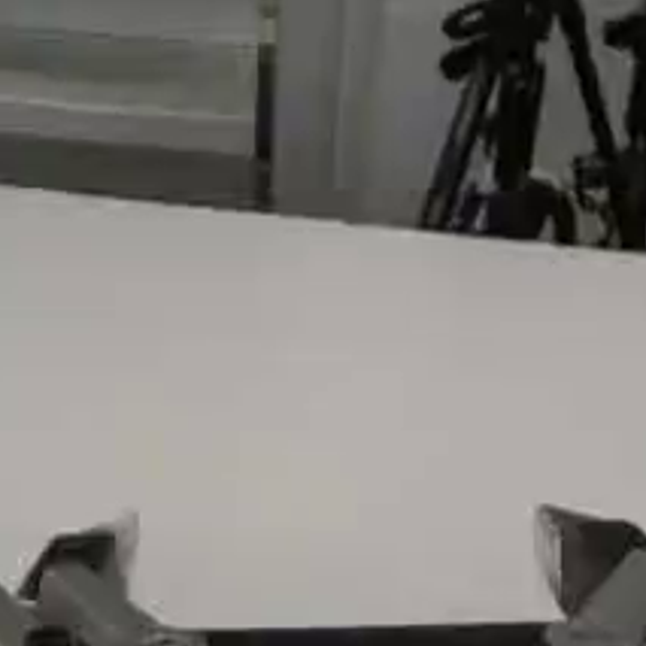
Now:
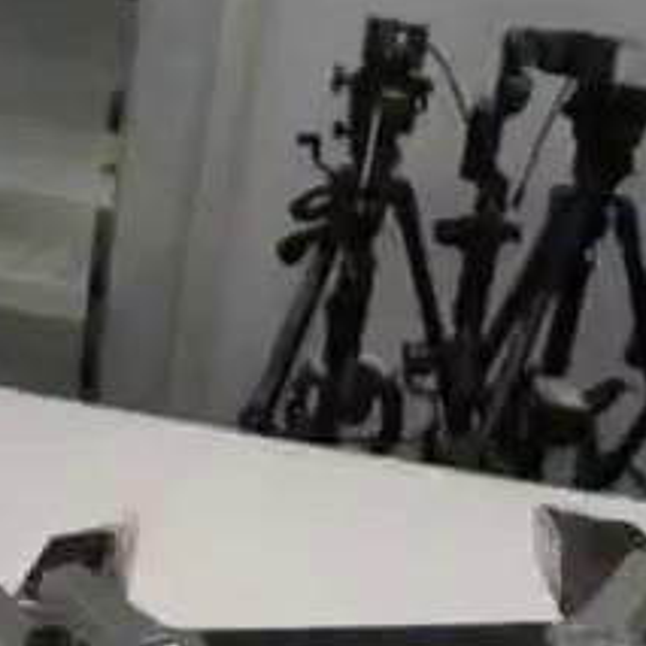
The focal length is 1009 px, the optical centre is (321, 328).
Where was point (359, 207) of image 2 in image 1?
[525, 11]
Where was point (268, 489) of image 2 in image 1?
[484, 287]
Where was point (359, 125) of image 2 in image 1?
out of view
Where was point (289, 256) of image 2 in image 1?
[452, 70]
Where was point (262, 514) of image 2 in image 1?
[484, 309]
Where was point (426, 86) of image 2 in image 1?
out of view
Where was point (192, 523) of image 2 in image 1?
[417, 320]
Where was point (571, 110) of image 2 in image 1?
out of view
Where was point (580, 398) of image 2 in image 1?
out of view
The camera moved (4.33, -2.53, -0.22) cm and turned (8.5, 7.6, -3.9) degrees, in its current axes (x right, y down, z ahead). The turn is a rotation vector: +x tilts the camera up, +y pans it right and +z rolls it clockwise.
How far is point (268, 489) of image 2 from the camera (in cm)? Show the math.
In image 1: (484, 287)
Lens distortion: small
Corrected for the turn = (484, 287) rotated by (-8.5, -7.6, 3.9) degrees = (346, 443)
Disparity in x = 346 - 268 = 78 px
Pixels from centre = 346 - 321 = 25 px
Depth = (focal length × move right - pixels from centre × move ahead) / disparity = (1009 × 4.33 - 25 × (-0.22)) / 78 = (4368.97 - (-5.5)) / 78 = 4374.47 / 78 = 56.1 cm
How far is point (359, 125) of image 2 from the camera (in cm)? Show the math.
In image 1: out of view, so can't triangulate
Depth ≈ 115.6 cm
